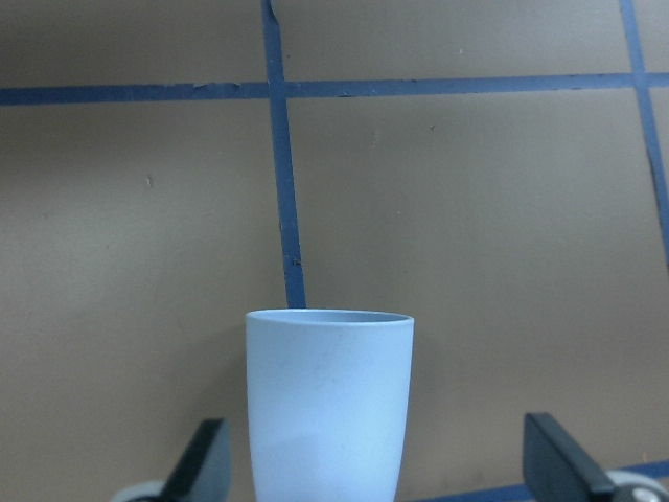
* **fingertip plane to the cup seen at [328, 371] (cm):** 5.8
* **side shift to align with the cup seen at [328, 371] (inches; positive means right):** -0.6
